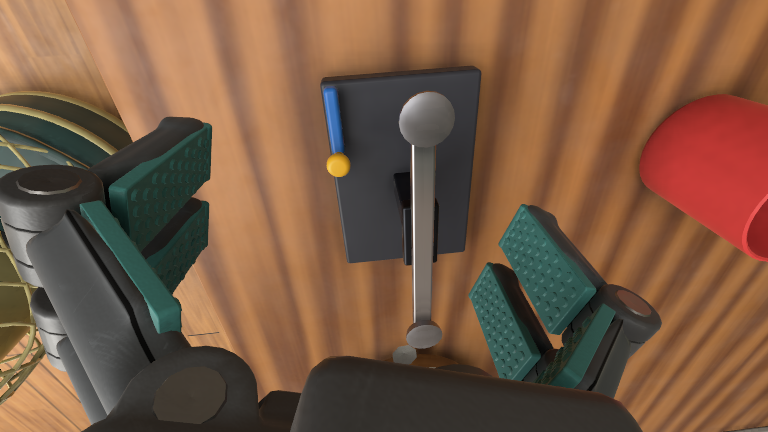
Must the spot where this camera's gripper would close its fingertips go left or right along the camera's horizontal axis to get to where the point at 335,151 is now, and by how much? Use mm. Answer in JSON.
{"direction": "left", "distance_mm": 26}

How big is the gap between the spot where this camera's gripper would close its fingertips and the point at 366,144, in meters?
0.13

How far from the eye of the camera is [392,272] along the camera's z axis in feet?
1.16

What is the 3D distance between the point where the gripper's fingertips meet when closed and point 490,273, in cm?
5.7

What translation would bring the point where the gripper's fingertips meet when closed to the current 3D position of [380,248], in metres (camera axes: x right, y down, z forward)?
(0.005, 0.026, 0.175)

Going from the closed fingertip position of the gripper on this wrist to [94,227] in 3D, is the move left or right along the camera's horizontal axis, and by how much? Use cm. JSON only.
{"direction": "left", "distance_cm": 4.5}

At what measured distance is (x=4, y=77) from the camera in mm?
899

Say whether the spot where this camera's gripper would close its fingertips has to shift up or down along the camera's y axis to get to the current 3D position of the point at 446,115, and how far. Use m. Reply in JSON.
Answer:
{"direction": "up", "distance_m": 0.049}

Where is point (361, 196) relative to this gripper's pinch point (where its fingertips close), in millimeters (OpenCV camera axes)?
(-10, -19, 143)

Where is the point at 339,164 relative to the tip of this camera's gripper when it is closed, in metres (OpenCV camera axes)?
(-0.021, -0.037, 0.095)

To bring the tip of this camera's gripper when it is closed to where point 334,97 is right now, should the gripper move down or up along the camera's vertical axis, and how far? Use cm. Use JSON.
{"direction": "up", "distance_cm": 7.9}

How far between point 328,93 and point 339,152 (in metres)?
0.04

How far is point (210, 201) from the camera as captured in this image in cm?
29.0

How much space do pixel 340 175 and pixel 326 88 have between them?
5.6 cm

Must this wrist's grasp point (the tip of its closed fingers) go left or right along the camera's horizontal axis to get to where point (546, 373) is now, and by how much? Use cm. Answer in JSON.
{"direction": "right", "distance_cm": 4.7}

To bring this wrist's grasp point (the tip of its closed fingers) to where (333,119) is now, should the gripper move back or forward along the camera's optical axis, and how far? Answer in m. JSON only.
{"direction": "forward", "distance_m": 0.096}

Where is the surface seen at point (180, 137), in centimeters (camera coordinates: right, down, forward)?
(-5.7, -2.2, 9.8)

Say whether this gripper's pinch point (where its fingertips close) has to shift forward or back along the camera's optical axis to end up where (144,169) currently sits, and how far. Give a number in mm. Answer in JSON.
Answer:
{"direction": "back", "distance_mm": 54}

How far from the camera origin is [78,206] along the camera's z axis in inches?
2.64
